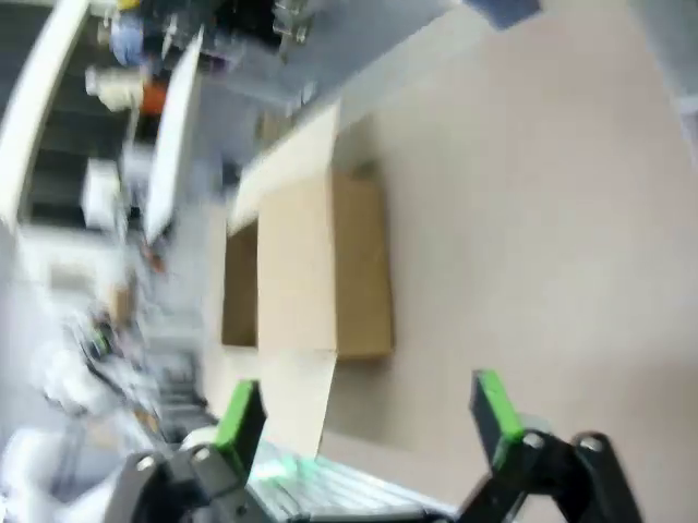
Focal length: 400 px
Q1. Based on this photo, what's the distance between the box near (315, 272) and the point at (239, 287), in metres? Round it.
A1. about 0.31 m

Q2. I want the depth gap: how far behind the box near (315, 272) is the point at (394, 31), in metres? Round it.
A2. about 1.34 m

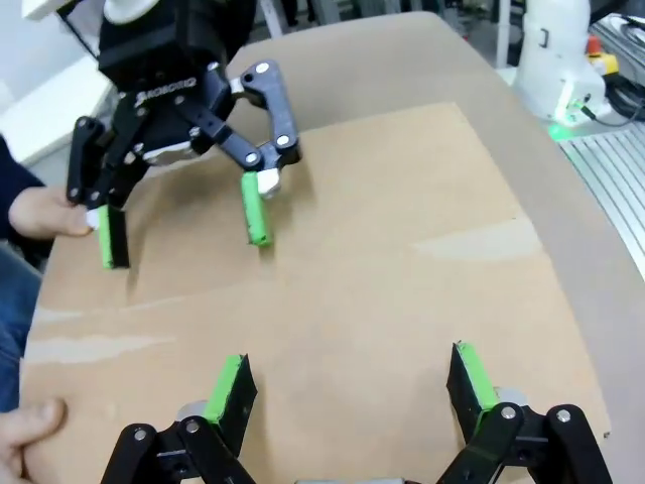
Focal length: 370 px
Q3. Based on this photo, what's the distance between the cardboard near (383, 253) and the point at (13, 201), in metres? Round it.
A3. about 0.33 m

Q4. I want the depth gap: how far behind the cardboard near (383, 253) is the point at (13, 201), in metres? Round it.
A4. about 0.06 m

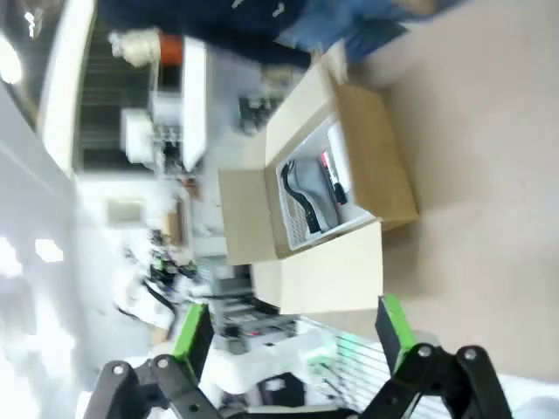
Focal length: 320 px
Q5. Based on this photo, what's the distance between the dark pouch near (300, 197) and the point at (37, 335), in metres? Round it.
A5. about 3.18 m

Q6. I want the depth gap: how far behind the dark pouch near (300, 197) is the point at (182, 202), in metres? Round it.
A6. about 1.66 m

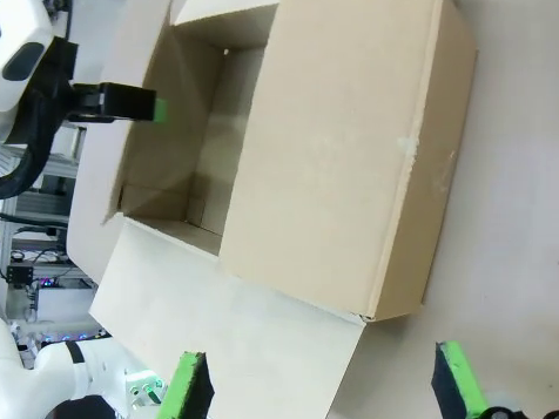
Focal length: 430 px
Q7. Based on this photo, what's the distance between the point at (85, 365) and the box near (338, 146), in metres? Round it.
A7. about 0.65 m

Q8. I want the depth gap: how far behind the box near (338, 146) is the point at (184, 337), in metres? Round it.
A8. about 0.10 m

